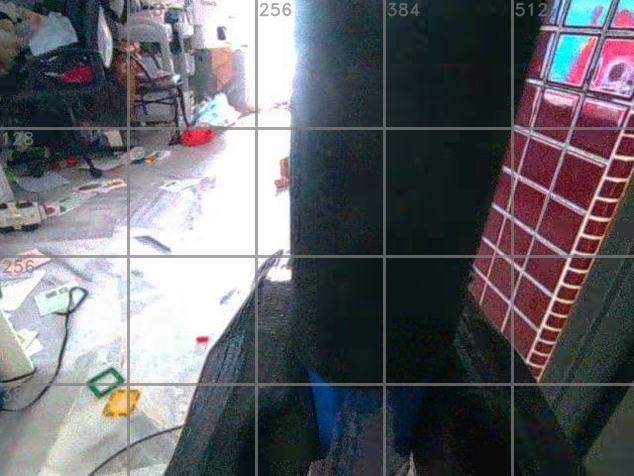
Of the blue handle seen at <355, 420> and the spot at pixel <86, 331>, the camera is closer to the blue handle seen at <355, 420>.
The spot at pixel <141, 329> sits 46.8 inches from the camera.
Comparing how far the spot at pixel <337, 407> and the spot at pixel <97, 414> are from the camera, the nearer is the spot at pixel <337, 407>.
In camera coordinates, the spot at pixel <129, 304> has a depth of 50.5 inches.
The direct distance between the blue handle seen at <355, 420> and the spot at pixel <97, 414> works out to 43.8 inches.
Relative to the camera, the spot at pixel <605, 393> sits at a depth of 17.4 inches.
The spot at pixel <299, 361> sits 2.4 inches from the camera.
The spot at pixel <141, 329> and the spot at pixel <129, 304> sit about 5.3 inches from each other.
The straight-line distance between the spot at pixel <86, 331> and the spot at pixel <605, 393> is 48.8 inches.
